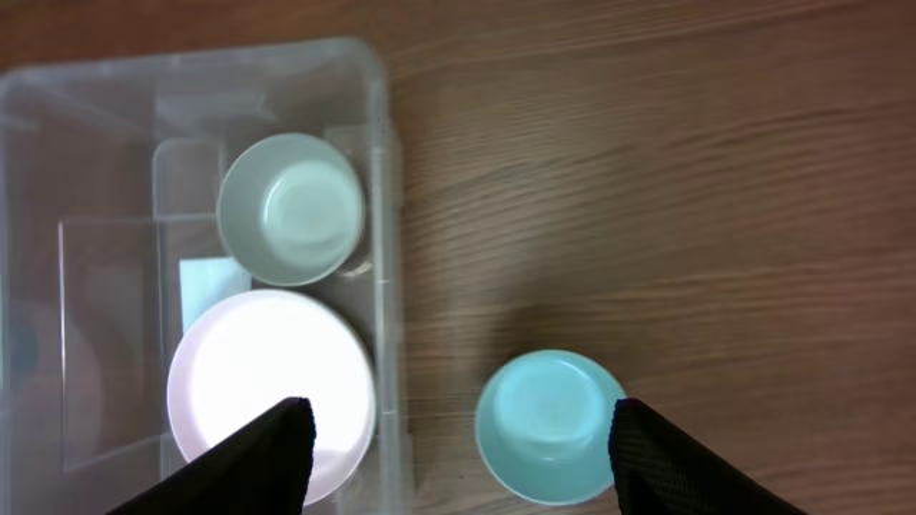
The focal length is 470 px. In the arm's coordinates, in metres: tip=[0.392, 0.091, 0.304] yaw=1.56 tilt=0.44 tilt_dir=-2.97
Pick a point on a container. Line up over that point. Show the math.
Container: at (129, 130)
Going straight down, the gripper lands at: (485, 296)
Gap right in the picture ≈ -0.316 m
Gap up in the picture ≈ 0.144 m
Picture right, in the arm's axes = (cos(yaw), sin(yaw)) = (cos(1.56), sin(1.56)) = (0.011, 1.000)
Picture up, in the arm's axes = (-sin(yaw), cos(yaw)) = (-1.000, 0.011)
Move = gap right * picture right + gap up * picture up = -0.316 * (0.011, 1.000) + 0.144 * (-1.000, 0.011) = (-0.147, -0.314) m
Target = tip + move = (0.392, 0.091) + (-0.147, -0.314) = (0.245, -0.223) m
Length of the move = sqrt((-0.147)^2 + (-0.314)^2) = 0.347 m
Lined up before the move (within 0.02 m)? 0.347 >= 0.02, so no
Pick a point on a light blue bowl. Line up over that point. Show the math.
Light blue bowl: at (551, 394)
Going straight down, the gripper lands at: (485, 296)
Gap right in the picture ≈ 0.057 m
Gap up in the picture ≈ -0.082 m
Picture right, in the arm's axes = (cos(yaw), sin(yaw)) = (cos(1.56), sin(1.56)) = (0.011, 1.000)
Picture up, in the arm's axes = (-sin(yaw), cos(yaw)) = (-1.000, 0.011)
Move = gap right * picture right + gap up * picture up = 0.057 * (0.011, 1.000) + (-0.082) * (-1.000, 0.011) = (0.083, 0.056) m
Target = tip + move = (0.392, 0.091) + (0.083, 0.056) = (0.475, 0.147) m
Length of the move = sqrt(0.083^2 + 0.056^2) = 0.100 m
Lined up before the move (within 0.02 m)? 0.100 >= 0.02, so no
